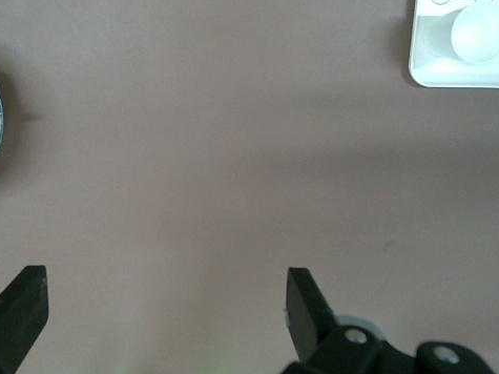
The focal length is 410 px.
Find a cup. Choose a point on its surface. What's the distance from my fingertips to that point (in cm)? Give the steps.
Where the fingertips would meet: pixel (166, 289), depth ≈ 16.4 cm
Cup: pixel (479, 36), depth ≈ 50.3 cm
Ahead = object depth − fingertip depth = 50.3 − 16.4 = 33.9 cm
Right of the fingertips ≈ 36.8 cm
Down from the fingertips ≈ -18.7 cm
Distance = √(ahead² + right² + down²) = √(33.9² + 36.8² + (-18.7)²) = 53.4 cm
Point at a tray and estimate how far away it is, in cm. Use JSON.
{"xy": [473, 75], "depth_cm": 59.2}
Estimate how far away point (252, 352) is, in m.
0.685
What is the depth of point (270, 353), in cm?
68.5
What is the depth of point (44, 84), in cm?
60.5
